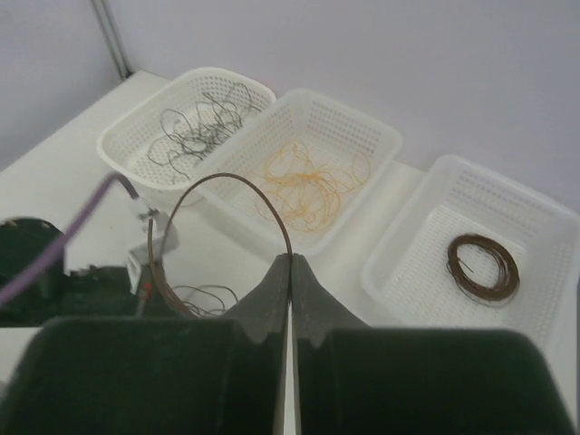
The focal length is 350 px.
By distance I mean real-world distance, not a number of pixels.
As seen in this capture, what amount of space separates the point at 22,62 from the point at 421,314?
93.4 centimetres

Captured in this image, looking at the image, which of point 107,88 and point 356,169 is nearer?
point 356,169

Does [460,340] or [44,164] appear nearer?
[460,340]

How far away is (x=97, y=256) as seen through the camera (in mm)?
614

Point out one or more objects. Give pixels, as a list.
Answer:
- cable [227,177]
- wound brown ring [486,263]

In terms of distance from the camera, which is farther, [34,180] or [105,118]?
[105,118]

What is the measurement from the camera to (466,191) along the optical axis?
2.220 feet

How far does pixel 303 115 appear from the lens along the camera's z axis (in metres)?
0.775

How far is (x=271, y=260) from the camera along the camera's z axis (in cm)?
62.7

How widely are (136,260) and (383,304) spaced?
32.0 cm

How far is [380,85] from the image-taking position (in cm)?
67.4

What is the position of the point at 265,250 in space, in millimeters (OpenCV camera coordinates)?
(-45, 51, 637)

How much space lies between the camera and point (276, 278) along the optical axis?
11.1 centimetres

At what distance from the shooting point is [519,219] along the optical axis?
64.9cm

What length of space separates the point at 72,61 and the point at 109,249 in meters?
0.517

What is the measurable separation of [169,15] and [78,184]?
41.7cm

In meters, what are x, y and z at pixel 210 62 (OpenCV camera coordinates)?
(-0.187, -0.371, 0.820)

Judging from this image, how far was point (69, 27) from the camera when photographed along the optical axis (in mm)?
794
